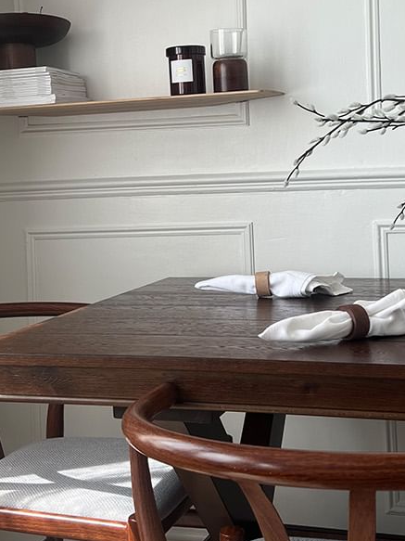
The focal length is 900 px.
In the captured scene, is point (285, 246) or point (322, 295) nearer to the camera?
point (322, 295)

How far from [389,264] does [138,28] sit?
959mm

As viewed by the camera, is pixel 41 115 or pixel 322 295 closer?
pixel 322 295

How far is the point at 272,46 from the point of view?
7.84ft

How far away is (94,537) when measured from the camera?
168cm

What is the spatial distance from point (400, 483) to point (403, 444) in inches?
58.9

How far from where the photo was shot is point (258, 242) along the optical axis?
2.45 meters

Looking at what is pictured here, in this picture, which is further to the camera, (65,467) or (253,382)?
(65,467)

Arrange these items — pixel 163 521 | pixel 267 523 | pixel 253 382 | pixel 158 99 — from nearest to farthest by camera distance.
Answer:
pixel 267 523, pixel 253 382, pixel 163 521, pixel 158 99

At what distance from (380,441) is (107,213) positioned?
970 mm

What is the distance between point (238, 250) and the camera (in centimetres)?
247

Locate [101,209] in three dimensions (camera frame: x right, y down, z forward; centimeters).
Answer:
(-29, -18, 259)

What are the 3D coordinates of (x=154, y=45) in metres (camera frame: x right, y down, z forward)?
(-0.14, -0.63, 2.50)

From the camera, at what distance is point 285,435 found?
2.47 metres

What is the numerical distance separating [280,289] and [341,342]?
1.35 ft

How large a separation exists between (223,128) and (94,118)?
0.39 meters

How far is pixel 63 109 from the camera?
7.95 feet

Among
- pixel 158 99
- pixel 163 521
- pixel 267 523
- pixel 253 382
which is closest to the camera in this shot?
pixel 267 523

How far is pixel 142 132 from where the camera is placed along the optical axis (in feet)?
8.31

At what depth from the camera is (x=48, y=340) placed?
154 centimetres

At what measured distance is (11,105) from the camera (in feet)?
7.90

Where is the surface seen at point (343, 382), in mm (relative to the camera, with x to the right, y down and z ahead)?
(201, 158, 1313)

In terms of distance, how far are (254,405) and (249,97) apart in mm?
1131
